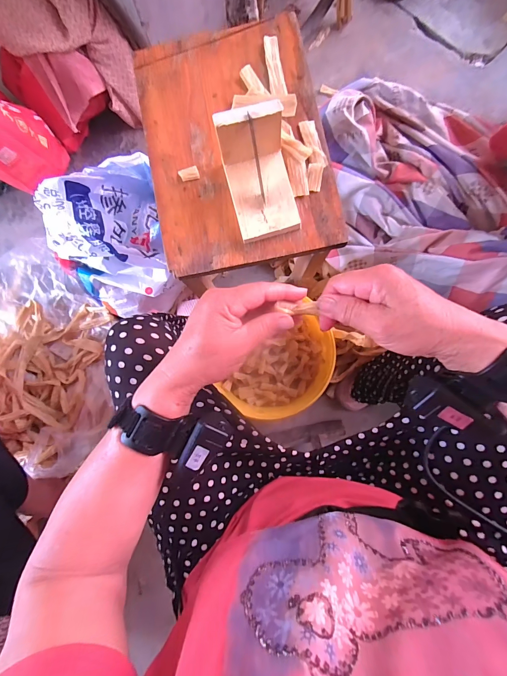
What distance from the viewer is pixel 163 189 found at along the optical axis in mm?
406

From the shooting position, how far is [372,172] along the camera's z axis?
0.65m

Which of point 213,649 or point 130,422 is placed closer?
point 213,649

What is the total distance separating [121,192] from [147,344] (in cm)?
43.9

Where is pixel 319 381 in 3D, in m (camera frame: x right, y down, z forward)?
(0.129, 0.085, 0.624)

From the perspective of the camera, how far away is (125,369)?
0.35m

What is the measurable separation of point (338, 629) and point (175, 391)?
18.4 centimetres

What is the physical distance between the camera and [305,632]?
6.85 inches

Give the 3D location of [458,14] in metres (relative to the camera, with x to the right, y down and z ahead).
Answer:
(0.548, -0.867, 0.834)

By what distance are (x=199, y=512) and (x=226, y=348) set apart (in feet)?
0.73

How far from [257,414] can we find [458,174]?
1.978 feet

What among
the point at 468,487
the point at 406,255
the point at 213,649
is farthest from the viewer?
the point at 406,255

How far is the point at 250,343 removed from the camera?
26.6 centimetres

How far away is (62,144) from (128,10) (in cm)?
35.3

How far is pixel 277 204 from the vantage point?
38.8cm

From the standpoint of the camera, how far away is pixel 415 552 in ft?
0.87

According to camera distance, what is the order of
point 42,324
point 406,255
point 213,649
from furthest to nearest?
point 42,324, point 406,255, point 213,649

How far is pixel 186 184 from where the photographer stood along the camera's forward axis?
407 millimetres

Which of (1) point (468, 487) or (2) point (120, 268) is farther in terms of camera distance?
(2) point (120, 268)

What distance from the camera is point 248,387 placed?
0.66 metres

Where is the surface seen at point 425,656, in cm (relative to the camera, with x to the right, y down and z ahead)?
(8.7, 16.1, 16.5)

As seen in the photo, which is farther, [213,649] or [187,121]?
[187,121]

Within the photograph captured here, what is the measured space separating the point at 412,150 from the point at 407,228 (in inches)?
6.52
